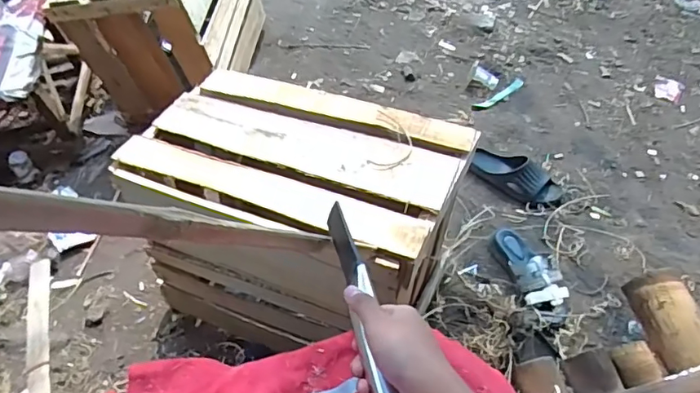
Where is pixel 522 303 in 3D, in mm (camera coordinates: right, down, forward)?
(356, 222, 1109)

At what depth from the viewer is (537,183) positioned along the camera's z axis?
133.6cm

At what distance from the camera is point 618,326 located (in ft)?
3.648

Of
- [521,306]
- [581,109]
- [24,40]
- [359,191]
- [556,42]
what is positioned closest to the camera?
[359,191]

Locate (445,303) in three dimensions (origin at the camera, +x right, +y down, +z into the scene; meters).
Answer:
(0.198, 0.224, 1.122)

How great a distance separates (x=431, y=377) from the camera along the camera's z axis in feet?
1.311

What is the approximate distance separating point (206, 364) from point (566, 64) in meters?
1.525

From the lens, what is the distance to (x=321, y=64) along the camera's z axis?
5.501 feet

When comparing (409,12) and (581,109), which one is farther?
(409,12)

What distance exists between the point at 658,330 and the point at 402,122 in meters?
0.476

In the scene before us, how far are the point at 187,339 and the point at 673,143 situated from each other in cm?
135.0

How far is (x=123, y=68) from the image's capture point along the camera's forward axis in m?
1.459

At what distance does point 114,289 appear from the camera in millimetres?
1192

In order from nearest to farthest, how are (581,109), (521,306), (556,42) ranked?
(521,306) < (581,109) < (556,42)

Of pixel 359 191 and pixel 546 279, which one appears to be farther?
pixel 546 279

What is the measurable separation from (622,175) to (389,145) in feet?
2.760

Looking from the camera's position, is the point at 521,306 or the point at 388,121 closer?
the point at 388,121

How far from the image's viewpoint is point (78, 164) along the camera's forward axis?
4.749ft

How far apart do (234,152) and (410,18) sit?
115.0cm

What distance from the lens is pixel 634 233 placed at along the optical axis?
1.286 meters

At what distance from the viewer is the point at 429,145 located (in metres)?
0.859

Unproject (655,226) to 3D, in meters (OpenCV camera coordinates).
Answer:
(0.739, 0.072, 1.299)

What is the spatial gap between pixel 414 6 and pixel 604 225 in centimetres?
99.2
